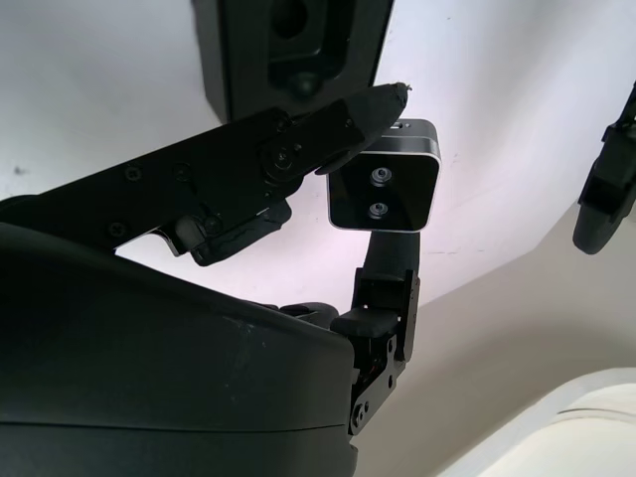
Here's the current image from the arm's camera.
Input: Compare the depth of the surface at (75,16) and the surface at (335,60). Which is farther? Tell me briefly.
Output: The surface at (335,60), by depth.
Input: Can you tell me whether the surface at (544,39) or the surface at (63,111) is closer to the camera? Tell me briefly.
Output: Closer: the surface at (63,111)
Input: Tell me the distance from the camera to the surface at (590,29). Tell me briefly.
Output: Somewhere near 356 mm.
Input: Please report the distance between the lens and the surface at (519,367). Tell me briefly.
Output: Around 1011 mm.
